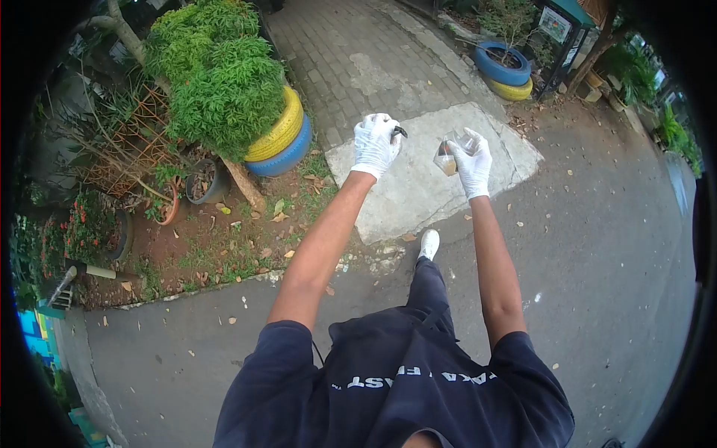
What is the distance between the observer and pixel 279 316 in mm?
292

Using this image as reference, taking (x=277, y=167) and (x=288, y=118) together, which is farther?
(x=277, y=167)

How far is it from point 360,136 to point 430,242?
1.04 meters

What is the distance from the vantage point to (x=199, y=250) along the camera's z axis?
1.61m

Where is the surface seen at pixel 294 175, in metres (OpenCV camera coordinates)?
(-0.515, -0.416, 1.669)

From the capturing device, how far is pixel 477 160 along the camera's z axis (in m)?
0.44

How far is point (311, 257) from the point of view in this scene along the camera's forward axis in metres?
0.38

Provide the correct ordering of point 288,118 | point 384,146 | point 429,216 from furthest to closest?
point 429,216, point 288,118, point 384,146

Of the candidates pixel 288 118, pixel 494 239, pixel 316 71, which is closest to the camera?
pixel 494 239

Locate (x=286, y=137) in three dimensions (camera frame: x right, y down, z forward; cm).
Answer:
(-50.7, -62.6, 140.2)

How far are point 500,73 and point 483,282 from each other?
7.267 ft

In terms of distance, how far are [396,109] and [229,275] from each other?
1.89 metres

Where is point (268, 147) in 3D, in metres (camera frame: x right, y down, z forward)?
(-0.621, -0.554, 1.375)

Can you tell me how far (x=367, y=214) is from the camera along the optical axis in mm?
1560

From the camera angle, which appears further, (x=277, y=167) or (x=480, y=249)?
(x=277, y=167)

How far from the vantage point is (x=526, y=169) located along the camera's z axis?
1621 millimetres

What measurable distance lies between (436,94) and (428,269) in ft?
5.46

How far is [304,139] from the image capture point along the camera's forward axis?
62.31 inches

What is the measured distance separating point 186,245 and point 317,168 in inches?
54.80

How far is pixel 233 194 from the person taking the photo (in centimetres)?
169.4

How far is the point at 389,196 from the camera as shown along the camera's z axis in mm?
1590

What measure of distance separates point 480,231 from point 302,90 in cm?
203.6

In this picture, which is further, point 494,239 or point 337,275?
point 337,275
